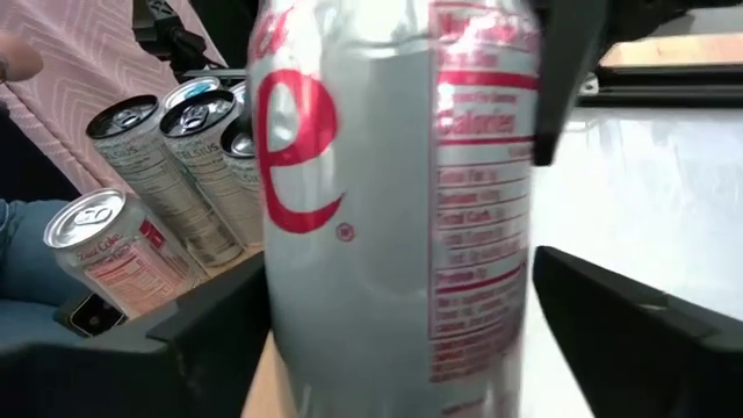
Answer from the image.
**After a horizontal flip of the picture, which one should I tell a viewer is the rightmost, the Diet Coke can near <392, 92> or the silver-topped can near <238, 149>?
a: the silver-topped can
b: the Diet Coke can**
a

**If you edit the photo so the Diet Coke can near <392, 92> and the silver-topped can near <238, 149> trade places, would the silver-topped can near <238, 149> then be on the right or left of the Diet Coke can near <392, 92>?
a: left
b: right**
b

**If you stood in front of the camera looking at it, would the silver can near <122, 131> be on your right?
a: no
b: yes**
b

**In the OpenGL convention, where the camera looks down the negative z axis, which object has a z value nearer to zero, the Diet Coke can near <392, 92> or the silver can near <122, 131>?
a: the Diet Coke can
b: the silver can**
a

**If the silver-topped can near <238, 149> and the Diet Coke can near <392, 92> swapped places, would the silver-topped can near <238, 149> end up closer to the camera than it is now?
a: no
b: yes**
b

